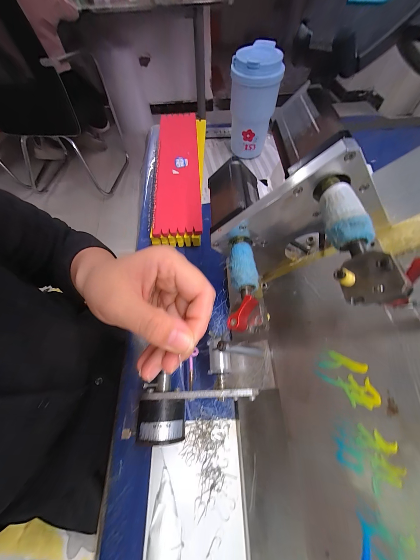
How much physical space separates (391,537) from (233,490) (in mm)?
153

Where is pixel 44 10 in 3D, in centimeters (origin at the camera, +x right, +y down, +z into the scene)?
(-70.4, -114.6, 88.5)

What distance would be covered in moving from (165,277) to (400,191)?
0.701 feet

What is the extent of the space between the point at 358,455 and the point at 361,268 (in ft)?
0.37

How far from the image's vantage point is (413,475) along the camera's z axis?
108 mm

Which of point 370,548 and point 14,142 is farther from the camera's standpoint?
point 14,142

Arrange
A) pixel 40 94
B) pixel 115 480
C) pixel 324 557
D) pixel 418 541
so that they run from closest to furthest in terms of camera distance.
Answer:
pixel 418 541 < pixel 324 557 < pixel 115 480 < pixel 40 94

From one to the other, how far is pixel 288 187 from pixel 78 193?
1.60 m

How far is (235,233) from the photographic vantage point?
0.18 m

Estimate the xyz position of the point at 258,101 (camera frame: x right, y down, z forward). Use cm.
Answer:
(8.2, -30.1, 35.2)

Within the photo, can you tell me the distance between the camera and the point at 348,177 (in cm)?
13.2

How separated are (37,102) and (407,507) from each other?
1516 millimetres

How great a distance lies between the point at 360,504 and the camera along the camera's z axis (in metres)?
0.12

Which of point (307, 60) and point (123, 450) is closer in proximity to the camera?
point (307, 60)

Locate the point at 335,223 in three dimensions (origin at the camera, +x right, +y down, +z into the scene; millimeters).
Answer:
(72, -33, 120)

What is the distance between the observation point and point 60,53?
3.302 feet

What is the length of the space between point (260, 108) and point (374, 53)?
0.29 metres

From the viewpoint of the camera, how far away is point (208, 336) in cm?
28.2

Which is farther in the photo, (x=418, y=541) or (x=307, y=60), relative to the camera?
(x=307, y=60)

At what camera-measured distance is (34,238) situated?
0.787ft

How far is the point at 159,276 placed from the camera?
0.15 meters

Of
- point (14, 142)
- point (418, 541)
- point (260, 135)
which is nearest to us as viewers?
point (418, 541)

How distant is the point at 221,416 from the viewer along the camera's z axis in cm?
24.3
